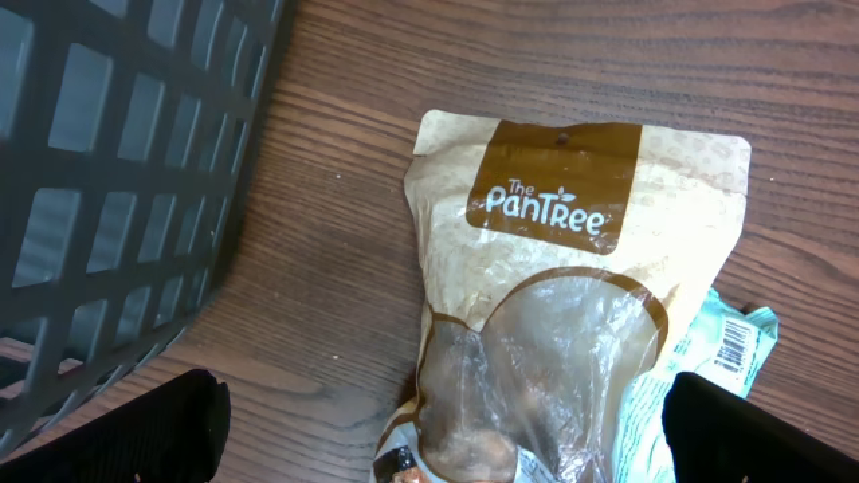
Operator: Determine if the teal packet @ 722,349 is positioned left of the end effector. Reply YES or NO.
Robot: NO
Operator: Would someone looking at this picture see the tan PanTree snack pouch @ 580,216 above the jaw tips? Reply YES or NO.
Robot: YES.
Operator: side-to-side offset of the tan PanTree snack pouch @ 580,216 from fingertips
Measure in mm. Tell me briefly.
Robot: I'd say 67 mm right.
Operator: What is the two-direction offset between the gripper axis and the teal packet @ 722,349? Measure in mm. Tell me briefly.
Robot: Go 145 mm right and 70 mm down.
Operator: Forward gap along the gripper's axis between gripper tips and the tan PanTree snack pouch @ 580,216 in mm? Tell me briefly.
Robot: The tan PanTree snack pouch @ 580,216 is 109 mm ahead.
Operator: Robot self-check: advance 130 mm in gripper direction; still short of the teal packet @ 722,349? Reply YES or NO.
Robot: NO
